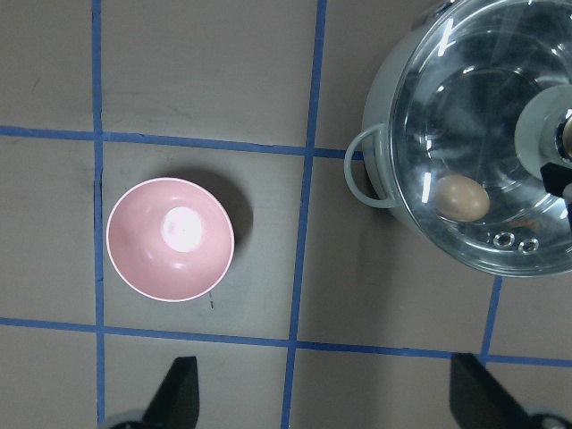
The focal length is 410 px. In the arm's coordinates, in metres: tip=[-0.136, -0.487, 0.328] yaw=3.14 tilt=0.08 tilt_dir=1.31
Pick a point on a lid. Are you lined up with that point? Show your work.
Lid: pixel (477, 76)
Spot straight below the gripper: (304, 214)
Offset right in the image ≈ 0.167 m
Offset up in the image ≈ 0.143 m
Image right, in the arm's axes = (cos(yaw), sin(yaw)) = (cos(3.14), sin(3.14)) = (-1.000, 0.002)
Image up, in the arm's axes = (-sin(yaw), cos(yaw)) = (-0.002, -1.000)
Move = offset right × image right + offset up × image up = 0.167 × (-1.000, 0.002) + 0.143 × (-0.002, -1.000) = (-0.167, -0.143) m
Target = tip + move = (-0.136, -0.487) + (-0.167, -0.143) = (-0.303, -0.630) m
Distance to move = √((-0.167)² + (-0.143)²) = 0.220 m
Lined up (within 0.02 m)? 0.220 ≥ 0.02, so no
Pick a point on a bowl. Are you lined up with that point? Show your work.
Bowl: pixel (170, 236)
Spot straight below the gripper: (304, 214)
Offset right in the image ≈ -0.157 m
Offset up in the image ≈ -0.023 m
Image right, in the arm's axes = (cos(yaw), sin(yaw)) = (cos(3.14), sin(3.14)) = (-1.000, 0.002)
Image up, in the arm's axes = (-sin(yaw), cos(yaw)) = (-0.002, -1.000)
Move = offset right × image right + offset up × image up = -0.157 × (-1.000, 0.002) + (-0.023) × (-0.002, -1.000) = (0.157, 0.023) m
Target = tip + move = (-0.136, -0.487) + (0.157, 0.023) = (0.021, -0.464) m
Distance to move = √(0.157² + 0.023²) = 0.159 m
Lined up (within 0.02 m)? 0.159 ≥ 0.02, so no
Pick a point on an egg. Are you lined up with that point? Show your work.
Egg: pixel (461, 200)
Spot straight below the gripper: (304, 214)
Offset right in the image ≈ 0.151 m
Offset up in the image ≈ 0.025 m
Image right, in the arm's axes = (cos(yaw), sin(yaw)) = (cos(3.14), sin(3.14)) = (-1.000, 0.002)
Image up, in the arm's axes = (-sin(yaw), cos(yaw)) = (-0.002, -1.000)
Move = offset right × image right + offset up × image up = 0.151 × (-1.000, 0.002) + 0.025 × (-0.002, -1.000) = (-0.151, -0.025) m
Target = tip + move = (-0.136, -0.487) + (-0.151, -0.025) = (-0.287, -0.512) m
Distance to move = √((-0.151)² + (-0.025)²) = 0.153 m
Lined up (within 0.02 m)? 0.153 ≥ 0.02, so no
